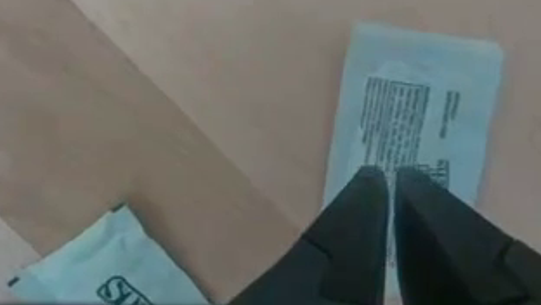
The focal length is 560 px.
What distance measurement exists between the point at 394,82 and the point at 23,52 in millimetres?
83

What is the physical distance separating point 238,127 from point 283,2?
0.03 m

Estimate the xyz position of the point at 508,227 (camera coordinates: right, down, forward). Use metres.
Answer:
(0.057, 0.018, 0.129)

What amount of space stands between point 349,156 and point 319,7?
34 millimetres

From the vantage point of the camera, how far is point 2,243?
0.14m

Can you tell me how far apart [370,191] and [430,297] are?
0.064 ft

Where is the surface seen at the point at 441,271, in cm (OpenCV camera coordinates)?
(2.3, 1.6, 7.6)

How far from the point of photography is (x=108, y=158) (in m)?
0.13

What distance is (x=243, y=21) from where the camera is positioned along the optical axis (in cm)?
12.4

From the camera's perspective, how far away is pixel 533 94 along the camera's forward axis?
0.402 feet

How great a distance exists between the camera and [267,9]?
0.404 feet

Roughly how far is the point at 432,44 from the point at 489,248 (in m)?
0.06

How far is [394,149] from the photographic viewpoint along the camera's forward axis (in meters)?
0.13

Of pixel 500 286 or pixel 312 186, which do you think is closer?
pixel 500 286

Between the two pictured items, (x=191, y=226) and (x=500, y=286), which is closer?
(x=500, y=286)

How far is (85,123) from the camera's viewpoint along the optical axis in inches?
5.17

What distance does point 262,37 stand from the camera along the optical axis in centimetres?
12.4

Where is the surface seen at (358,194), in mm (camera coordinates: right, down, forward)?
(14, 7, 91)

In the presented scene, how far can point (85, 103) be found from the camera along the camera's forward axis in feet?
0.43

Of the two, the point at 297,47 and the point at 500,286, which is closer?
the point at 500,286

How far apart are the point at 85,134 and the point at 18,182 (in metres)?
0.02
